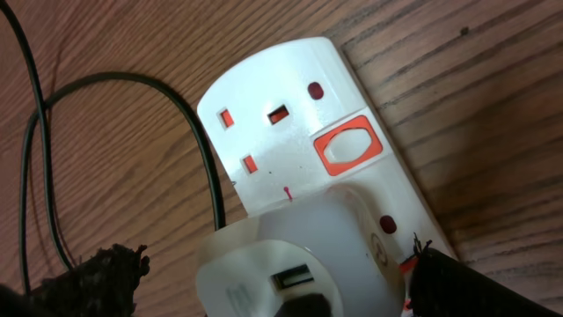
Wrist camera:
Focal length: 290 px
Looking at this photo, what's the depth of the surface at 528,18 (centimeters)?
Close to 9.6 centimeters.
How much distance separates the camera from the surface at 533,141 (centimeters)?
It's 10.0 centimeters away.
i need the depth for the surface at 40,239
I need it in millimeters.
Maybe 259 millimeters.
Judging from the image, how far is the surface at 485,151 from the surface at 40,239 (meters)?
Close to 0.342 meters.
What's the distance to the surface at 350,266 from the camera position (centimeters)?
7.4 centimeters, roughly.
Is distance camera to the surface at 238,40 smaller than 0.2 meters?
Yes.
